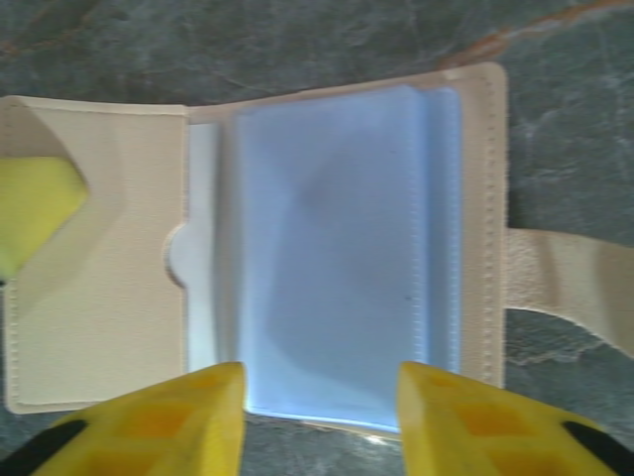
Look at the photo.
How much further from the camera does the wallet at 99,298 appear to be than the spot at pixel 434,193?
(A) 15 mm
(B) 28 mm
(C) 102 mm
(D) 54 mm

B

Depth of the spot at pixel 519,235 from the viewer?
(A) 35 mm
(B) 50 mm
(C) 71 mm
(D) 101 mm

D

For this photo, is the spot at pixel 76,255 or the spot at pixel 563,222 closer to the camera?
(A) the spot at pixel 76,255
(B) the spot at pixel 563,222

B

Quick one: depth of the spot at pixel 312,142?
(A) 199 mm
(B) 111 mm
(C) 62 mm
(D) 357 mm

B

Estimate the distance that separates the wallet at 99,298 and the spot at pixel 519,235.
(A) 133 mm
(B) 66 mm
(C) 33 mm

A

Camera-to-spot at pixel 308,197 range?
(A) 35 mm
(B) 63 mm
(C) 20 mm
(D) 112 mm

D

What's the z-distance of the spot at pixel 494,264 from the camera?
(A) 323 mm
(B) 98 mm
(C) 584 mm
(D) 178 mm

B

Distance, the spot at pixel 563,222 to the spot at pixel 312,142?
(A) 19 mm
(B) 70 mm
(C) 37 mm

B

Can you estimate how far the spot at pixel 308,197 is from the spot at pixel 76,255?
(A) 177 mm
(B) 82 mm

B

